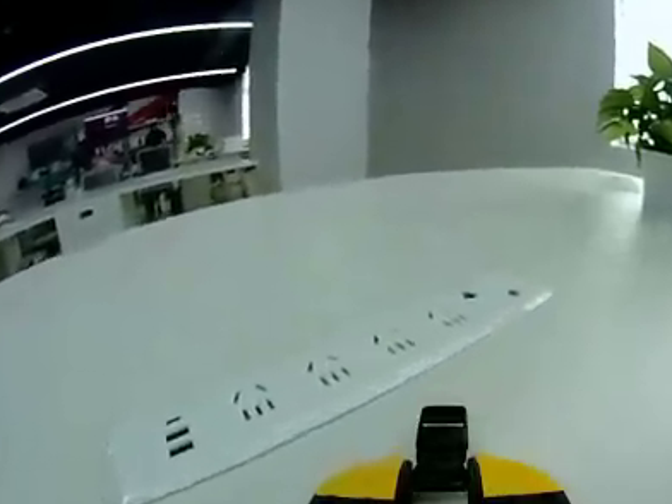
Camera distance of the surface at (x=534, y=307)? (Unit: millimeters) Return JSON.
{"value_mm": 222}
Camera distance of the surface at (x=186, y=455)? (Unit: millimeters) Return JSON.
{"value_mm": 135}
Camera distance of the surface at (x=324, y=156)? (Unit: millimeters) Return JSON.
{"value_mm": 2433}
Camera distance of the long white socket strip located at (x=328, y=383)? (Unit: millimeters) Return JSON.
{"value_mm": 175}
